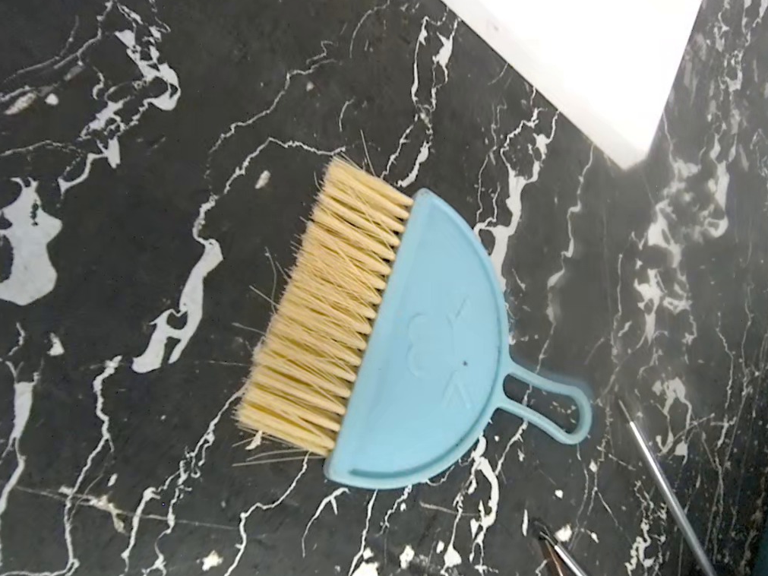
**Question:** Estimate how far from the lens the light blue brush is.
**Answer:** 207 millimeters.

